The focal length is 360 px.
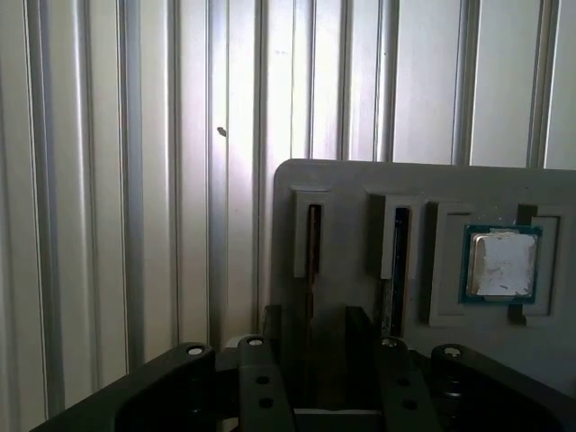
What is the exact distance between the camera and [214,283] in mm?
173

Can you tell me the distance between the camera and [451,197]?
165 mm

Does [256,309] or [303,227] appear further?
[256,309]

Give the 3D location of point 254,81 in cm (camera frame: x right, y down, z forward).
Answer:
(-1.6, -6.4, 16.4)

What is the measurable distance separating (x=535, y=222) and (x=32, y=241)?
0.235 m

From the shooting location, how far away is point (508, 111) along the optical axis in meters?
0.172

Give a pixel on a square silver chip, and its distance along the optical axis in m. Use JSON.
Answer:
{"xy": [501, 265], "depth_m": 0.160}

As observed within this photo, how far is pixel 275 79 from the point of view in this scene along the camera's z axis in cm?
16.5

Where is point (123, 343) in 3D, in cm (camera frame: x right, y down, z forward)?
(-8.1, 6.1, 17.4)

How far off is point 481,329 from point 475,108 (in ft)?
0.356

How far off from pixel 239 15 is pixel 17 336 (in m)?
0.185

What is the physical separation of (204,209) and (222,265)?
2.9 centimetres

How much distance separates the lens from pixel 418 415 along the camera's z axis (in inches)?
2.90

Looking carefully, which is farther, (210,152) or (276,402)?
(210,152)

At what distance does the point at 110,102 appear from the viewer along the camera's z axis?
0.162 metres

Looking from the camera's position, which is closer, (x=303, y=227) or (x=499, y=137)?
(x=303, y=227)

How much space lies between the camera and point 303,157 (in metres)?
0.168

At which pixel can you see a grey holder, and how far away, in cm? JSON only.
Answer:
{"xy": [360, 180], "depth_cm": 16.2}

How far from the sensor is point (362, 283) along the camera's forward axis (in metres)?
0.167
